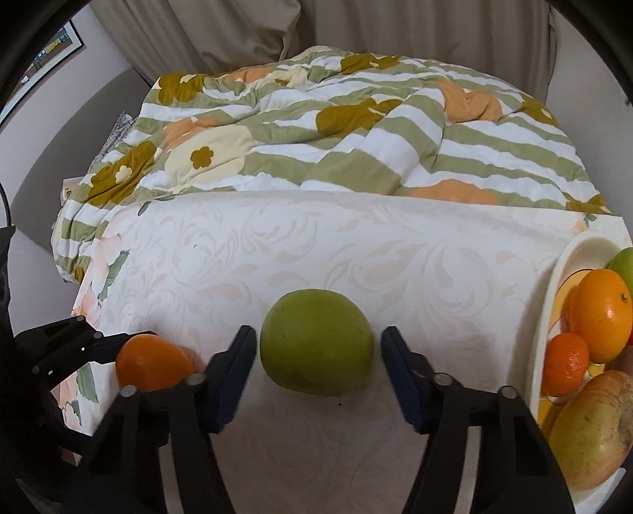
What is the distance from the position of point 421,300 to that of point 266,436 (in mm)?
120

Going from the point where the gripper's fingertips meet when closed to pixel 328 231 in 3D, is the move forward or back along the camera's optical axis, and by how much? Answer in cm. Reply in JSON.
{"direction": "forward", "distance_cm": 3.3}

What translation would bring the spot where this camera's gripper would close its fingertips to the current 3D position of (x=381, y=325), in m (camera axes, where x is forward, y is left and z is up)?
(0.000, -0.035, 0.006)

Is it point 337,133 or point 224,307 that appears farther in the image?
point 337,133

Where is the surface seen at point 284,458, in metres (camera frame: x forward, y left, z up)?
(0.107, 0.019, -0.108)

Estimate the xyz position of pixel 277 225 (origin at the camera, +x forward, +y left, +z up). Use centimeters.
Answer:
(17.3, 2.9, 3.3)

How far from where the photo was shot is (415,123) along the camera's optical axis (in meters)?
0.38

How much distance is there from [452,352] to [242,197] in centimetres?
20.0

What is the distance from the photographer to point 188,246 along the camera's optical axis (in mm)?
186

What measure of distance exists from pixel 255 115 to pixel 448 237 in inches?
27.23

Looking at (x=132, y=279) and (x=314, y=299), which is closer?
(x=314, y=299)

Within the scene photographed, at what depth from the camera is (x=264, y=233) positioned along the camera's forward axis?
0.17 metres

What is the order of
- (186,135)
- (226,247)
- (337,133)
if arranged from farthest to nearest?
(186,135) > (337,133) > (226,247)

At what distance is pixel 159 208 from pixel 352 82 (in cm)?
65.4

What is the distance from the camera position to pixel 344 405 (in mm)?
115

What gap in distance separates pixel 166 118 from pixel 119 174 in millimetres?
279

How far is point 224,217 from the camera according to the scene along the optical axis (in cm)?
19.0

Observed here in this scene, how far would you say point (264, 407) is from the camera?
123mm

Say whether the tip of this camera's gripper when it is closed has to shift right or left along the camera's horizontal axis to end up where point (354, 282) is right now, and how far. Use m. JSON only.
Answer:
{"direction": "right", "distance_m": 0.021}

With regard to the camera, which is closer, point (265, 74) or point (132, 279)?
point (132, 279)

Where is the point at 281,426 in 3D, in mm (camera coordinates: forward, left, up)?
(116, 20, -89)

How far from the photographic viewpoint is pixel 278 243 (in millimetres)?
167

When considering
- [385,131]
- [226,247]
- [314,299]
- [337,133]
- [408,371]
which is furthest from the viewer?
[337,133]

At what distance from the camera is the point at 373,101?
19.05 inches

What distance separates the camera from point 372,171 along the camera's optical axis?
34.0 cm

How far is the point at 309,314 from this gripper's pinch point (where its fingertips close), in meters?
0.04

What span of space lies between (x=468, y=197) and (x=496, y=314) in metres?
0.26
